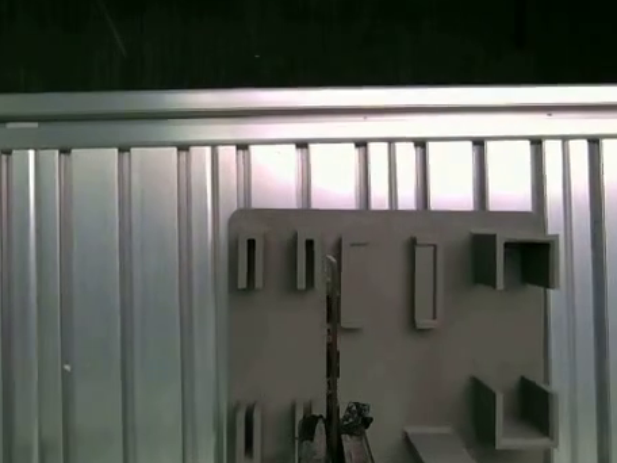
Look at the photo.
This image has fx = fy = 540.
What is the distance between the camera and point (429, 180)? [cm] ~36.1 centimeters
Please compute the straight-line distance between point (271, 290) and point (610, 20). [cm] ~120.7 centimeters
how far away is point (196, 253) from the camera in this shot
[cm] ~35.5 centimeters
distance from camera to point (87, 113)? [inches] ~13.8 inches
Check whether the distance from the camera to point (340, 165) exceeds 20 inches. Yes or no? No
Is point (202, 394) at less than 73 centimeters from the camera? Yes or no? Yes
